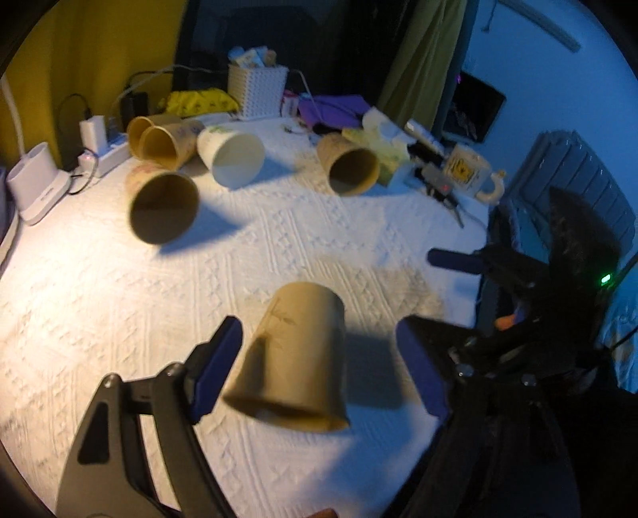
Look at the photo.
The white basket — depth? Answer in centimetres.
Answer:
38.1
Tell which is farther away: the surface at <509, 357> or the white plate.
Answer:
White plate not visible
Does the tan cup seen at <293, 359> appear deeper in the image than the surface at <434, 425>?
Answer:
Nope
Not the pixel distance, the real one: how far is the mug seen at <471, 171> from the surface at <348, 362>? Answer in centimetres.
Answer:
43.7
